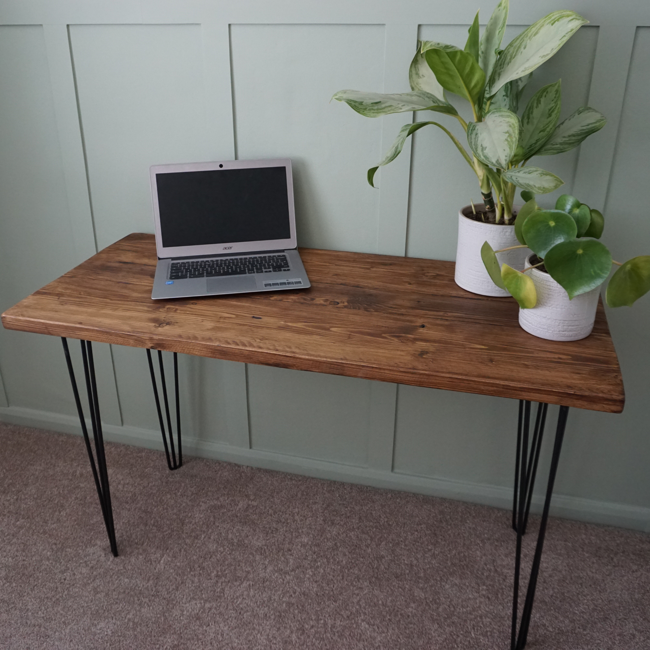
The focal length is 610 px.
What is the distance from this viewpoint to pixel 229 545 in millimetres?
1672

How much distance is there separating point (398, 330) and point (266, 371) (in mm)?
721

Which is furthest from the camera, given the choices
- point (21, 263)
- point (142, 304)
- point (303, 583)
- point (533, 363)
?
point (21, 263)

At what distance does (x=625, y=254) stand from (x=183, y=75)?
117 centimetres

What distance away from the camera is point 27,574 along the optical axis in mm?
1586

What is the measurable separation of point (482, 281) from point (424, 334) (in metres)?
0.24

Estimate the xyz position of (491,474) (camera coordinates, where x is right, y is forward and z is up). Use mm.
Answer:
(492, 1787, -442)

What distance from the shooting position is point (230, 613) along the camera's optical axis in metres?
1.48

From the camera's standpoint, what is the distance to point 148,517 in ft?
5.81

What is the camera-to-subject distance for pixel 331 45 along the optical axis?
55.4 inches

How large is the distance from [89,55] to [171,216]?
0.48m

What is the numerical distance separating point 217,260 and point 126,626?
2.98 ft

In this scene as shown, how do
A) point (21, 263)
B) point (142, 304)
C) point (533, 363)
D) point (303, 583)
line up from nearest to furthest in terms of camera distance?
point (533, 363)
point (142, 304)
point (303, 583)
point (21, 263)

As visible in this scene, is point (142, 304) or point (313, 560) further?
point (313, 560)

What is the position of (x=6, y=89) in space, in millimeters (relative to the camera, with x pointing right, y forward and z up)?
(-873, 1659, 644)

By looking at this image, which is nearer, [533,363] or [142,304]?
[533,363]

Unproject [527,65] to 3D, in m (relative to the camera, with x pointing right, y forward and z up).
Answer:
(0.36, 1.08, 0.46)

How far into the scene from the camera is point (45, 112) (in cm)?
166

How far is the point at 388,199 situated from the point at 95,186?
0.84m

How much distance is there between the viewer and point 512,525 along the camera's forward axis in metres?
1.74

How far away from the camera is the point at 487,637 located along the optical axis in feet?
4.68

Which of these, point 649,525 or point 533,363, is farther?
point 649,525

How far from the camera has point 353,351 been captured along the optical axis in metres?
1.11
